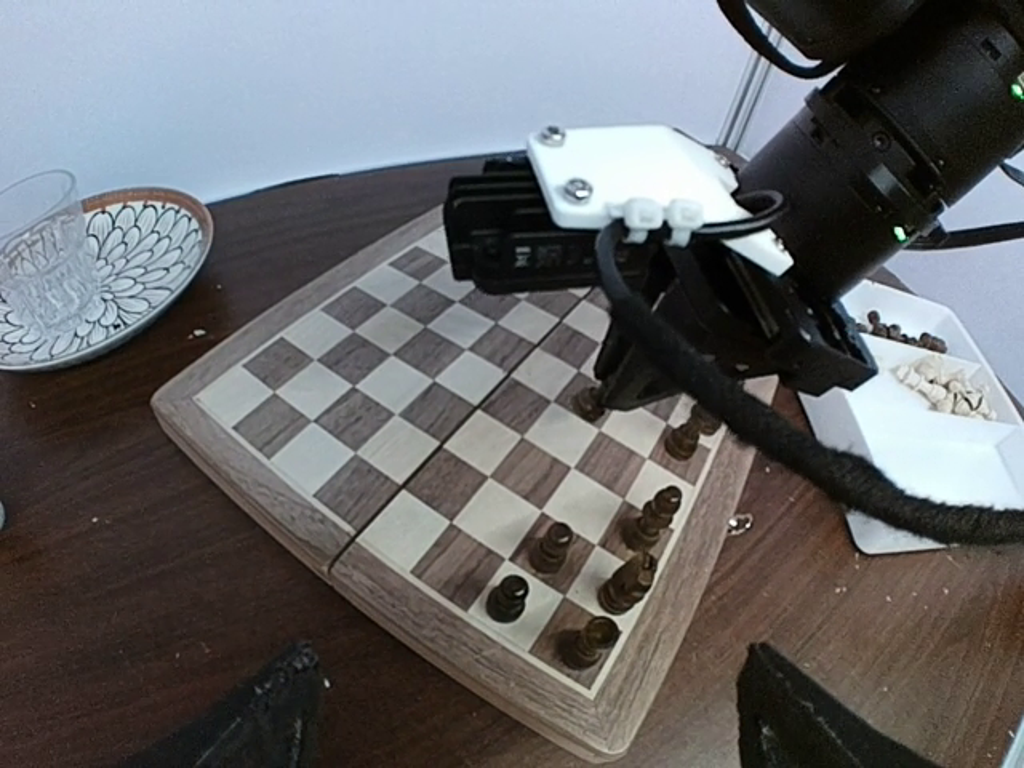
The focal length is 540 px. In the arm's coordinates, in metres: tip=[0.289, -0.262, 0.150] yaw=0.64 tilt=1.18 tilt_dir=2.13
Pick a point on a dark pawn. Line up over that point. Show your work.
Dark pawn: pixel (506, 600)
Spot straight below the gripper: (471, 747)
Offset right in the image ≈ 0.008 m
Offset up in the image ≈ 0.054 m
Image right, in the arm's axes = (cos(yaw), sin(yaw)) = (cos(0.64), sin(0.64)) = (0.802, 0.597)
Image up, in the arm's axes = (-sin(yaw), cos(yaw)) = (-0.597, 0.802)
Move = offset right × image right + offset up × image up = 0.008 × (0.802, 0.597) + 0.054 × (-0.597, 0.802) = (-0.026, 0.048) m
Target = tip + move = (0.289, -0.262) + (-0.026, 0.048) = (0.263, -0.214) m
Distance to move = √((-0.026)² + 0.048²) = 0.055 m
Already lined up (within 0.02 m)? 0.055 ≥ 0.02, so no
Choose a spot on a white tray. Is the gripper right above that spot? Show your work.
White tray: pixel (944, 456)
Spot straight below the gripper: (471, 747)
Offset right in the image ≈ 0.384 m
Offset up in the image ≈ 0.189 m
Image right, in the arm's axes = (cos(yaw), sin(yaw)) = (cos(0.64), sin(0.64)) = (0.802, 0.597)
Image up, in the arm's axes = (-sin(yaw), cos(yaw)) = (-0.597, 0.802)
Move = offset right × image right + offset up × image up = 0.384 × (0.802, 0.597) + 0.189 × (-0.597, 0.802) = (0.195, 0.381) m
Target = tip + move = (0.289, -0.262) + (0.195, 0.381) = (0.484, 0.119) m
Distance to move = √(0.195² + 0.381²) = 0.428 m
Lined up (within 0.02 m)? 0.428 ≥ 0.02, so no
